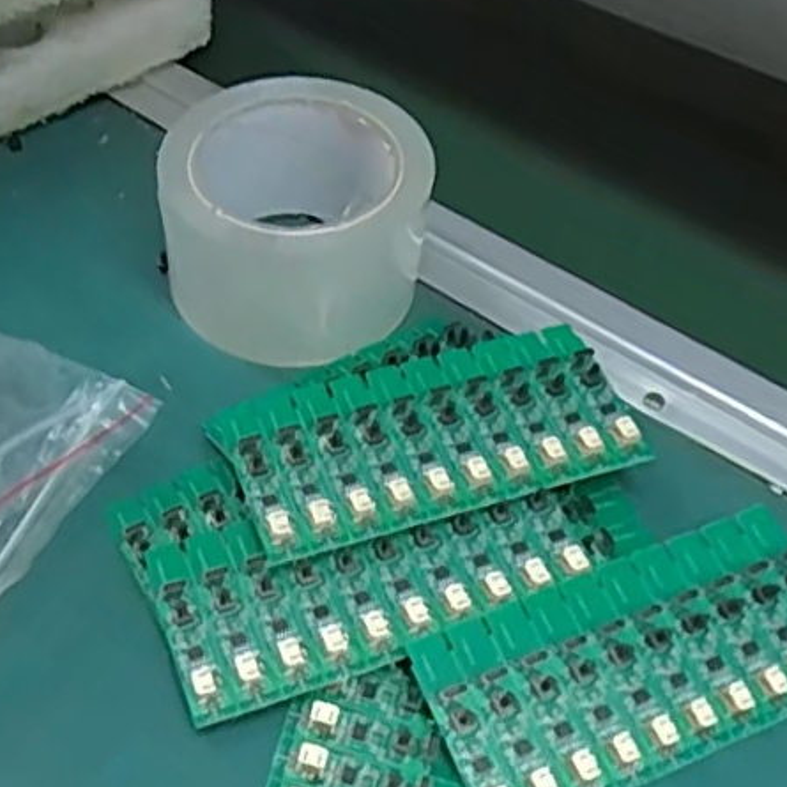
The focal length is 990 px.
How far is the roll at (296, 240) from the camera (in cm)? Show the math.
Edge pixels: (296, 76), (296, 368)
Physical size ≈ 11.9 cm
Size in the image = 368 − 76 = 292 px
Distance from the camera = focal length × physical size ÷ size in the image = 990 × 11.9 ÷ 292 = 40.3 cm
